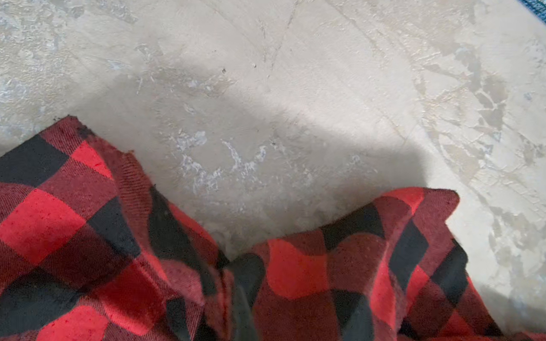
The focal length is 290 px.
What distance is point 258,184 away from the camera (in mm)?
223

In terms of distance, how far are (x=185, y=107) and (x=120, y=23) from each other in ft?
0.24

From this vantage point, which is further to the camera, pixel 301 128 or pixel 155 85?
pixel 301 128

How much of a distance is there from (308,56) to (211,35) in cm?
8.1

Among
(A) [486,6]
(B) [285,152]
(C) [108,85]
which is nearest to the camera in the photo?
(C) [108,85]

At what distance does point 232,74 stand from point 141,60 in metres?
0.07

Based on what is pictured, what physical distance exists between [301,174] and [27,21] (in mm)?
224

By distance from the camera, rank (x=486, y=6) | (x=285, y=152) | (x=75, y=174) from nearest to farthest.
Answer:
(x=75, y=174)
(x=285, y=152)
(x=486, y=6)

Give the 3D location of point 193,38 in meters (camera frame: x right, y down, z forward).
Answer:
(-0.060, -0.094, 0.201)

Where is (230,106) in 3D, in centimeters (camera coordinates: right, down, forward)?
(-3.4, -4.6, 21.3)

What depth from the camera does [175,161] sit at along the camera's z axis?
0.657 ft

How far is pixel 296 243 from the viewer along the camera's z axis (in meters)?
0.22

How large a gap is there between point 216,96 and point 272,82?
0.05m

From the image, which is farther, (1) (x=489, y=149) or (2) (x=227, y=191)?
(1) (x=489, y=149)

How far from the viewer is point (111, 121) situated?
183 millimetres

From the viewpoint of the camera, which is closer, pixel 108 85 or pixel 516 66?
pixel 108 85

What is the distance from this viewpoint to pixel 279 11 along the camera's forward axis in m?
0.22

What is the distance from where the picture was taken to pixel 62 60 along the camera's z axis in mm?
170

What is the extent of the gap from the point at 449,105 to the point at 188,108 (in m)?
0.23

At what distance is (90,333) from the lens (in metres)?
0.16

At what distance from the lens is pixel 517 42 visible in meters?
0.31

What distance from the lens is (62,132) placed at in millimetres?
157

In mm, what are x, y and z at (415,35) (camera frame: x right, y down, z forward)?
(126, -115, 270)
